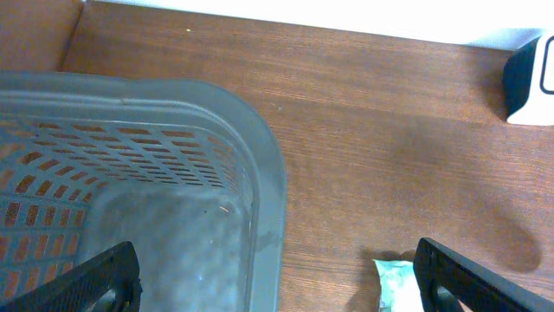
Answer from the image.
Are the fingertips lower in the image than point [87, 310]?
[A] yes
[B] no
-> B
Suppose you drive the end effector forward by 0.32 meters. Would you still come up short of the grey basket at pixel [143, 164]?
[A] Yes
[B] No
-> B
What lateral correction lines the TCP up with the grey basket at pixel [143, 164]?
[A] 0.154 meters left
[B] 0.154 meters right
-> A
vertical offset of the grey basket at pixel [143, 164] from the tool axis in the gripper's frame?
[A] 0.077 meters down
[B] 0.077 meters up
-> A
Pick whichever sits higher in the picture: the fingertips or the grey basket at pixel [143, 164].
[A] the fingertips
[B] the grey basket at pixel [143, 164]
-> B
